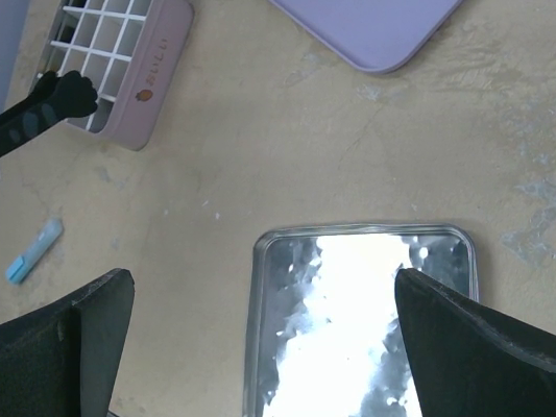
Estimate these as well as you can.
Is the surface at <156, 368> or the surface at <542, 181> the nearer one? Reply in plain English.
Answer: Going with the surface at <542, 181>.
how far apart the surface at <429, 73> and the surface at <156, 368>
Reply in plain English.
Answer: About 37.7 centimeters, straight-line.
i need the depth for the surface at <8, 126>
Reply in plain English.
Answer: 39.7 centimeters or so.
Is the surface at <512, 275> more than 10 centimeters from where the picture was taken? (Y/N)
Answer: Y
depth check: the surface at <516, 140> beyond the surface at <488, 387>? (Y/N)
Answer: Y
